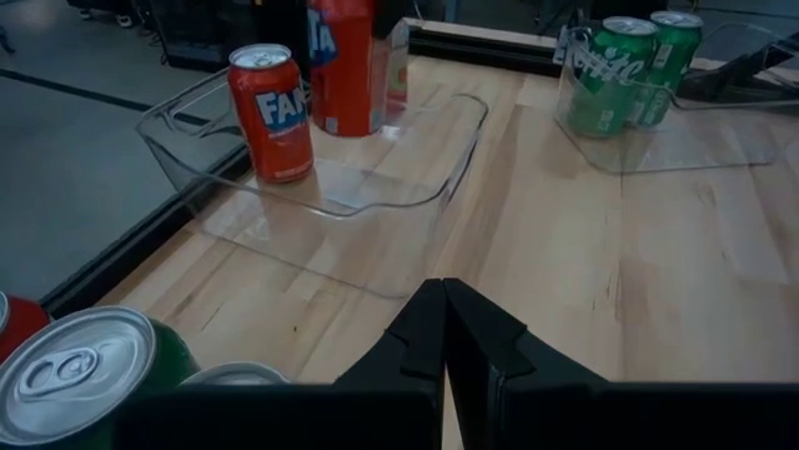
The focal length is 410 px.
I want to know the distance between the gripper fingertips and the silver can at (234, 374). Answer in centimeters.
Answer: 9 cm
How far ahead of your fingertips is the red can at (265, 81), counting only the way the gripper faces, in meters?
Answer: 0.27 m
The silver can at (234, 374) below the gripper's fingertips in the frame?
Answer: yes
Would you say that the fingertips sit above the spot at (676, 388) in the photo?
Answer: yes
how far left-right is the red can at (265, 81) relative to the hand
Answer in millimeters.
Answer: 129 mm left
